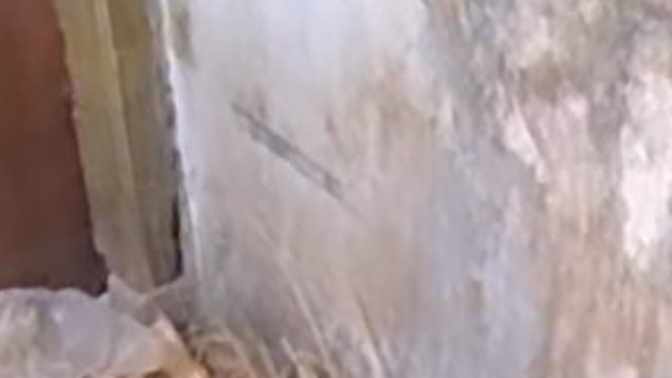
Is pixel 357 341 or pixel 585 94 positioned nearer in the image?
pixel 585 94

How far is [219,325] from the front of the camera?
135.1 cm

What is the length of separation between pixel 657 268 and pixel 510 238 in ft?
0.443

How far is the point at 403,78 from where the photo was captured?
3.014 ft

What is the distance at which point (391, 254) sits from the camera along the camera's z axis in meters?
1.025

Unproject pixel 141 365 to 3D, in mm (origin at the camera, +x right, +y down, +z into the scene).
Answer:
(-190, 172, 1261)

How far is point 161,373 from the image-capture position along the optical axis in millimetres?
1259

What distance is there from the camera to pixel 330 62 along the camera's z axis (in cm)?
98.8

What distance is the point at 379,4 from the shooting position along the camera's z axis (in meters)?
0.905

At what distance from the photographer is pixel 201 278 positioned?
53.43 inches

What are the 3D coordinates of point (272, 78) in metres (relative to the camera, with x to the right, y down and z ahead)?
(-0.054, -0.094, 1.072)

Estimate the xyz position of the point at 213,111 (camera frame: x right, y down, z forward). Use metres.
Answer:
(-0.116, -0.073, 1.198)

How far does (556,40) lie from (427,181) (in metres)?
0.206

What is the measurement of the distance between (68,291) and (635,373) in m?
0.708

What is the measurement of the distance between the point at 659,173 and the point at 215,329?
0.695 m

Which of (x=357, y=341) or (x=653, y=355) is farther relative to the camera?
(x=357, y=341)

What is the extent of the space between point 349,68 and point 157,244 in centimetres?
43.6

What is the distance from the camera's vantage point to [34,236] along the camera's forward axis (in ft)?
4.309

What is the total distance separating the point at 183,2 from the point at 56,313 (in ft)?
1.288

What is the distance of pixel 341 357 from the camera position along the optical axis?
3.874 feet
